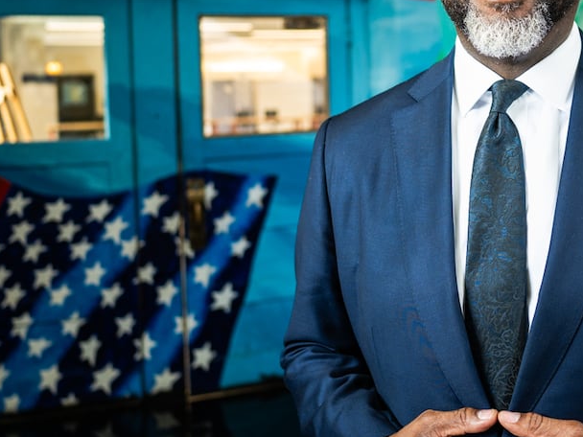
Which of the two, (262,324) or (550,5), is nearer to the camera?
(550,5)

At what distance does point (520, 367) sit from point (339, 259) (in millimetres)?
317

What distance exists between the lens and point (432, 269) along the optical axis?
3.80 ft

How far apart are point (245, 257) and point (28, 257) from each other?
1.09 meters

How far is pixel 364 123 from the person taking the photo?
133cm

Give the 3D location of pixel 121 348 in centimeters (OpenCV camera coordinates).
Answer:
(-86, 66, 463)

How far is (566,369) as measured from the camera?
1078 millimetres

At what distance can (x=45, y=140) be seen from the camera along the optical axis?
4.55 meters

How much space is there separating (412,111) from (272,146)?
3.59 m

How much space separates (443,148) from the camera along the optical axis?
1.23 m

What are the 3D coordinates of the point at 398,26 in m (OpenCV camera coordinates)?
(0.58, -1.04, 4.76)

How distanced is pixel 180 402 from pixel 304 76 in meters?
1.88

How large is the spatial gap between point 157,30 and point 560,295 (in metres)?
3.85

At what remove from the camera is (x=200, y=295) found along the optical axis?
4.72 m

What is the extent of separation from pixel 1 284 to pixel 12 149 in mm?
661

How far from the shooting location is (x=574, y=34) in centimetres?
124

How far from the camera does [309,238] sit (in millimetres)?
1349

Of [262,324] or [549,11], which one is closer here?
[549,11]

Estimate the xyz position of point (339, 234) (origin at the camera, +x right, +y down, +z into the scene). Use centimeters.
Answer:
(7, 2, 130)

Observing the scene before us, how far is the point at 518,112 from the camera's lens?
1218 mm

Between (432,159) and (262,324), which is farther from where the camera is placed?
(262,324)
